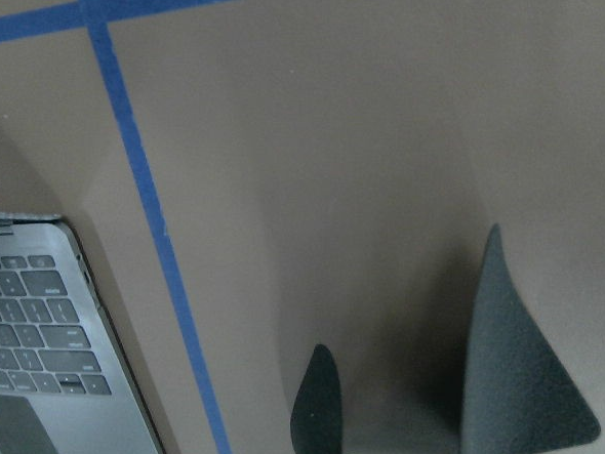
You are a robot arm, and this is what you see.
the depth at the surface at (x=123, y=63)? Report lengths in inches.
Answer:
8.1 inches
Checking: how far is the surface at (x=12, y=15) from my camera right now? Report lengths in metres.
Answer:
0.206 metres
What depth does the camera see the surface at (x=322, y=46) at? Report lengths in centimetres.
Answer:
18.4 centimetres
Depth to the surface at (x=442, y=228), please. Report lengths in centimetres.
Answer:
20.7 centimetres
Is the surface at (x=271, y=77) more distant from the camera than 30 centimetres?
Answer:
No
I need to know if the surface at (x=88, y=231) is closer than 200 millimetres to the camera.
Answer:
No
